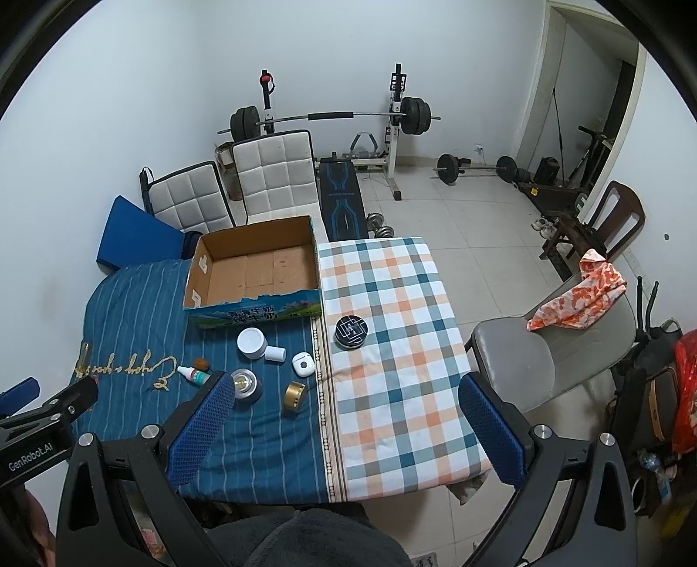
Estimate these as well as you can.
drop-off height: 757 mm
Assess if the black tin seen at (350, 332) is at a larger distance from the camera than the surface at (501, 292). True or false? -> false
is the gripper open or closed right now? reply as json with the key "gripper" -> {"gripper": "open"}
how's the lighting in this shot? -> bright and fairly even
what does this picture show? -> a room with cloth-covered tables holding a cardboard box and some small items, with chairs and barbells around and gripper jaws in the foreground.
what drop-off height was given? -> the drop-off height given is 757 mm.
